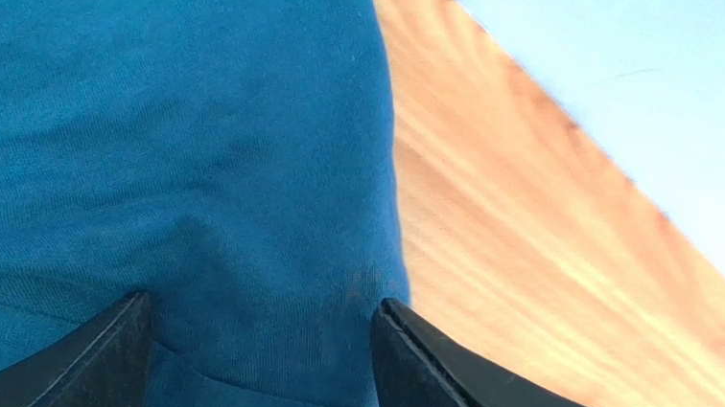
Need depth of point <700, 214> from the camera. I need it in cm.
Around 26.6 centimeters.

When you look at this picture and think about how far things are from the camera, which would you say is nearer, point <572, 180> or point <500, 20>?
Point <500, 20>.

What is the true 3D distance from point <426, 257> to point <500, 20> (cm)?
Around 7.8 centimeters.

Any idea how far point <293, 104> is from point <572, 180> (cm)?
Around 12.3 centimeters.

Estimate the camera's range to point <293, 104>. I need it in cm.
Around 16.2 centimeters.

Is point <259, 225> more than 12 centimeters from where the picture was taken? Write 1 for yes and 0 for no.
1

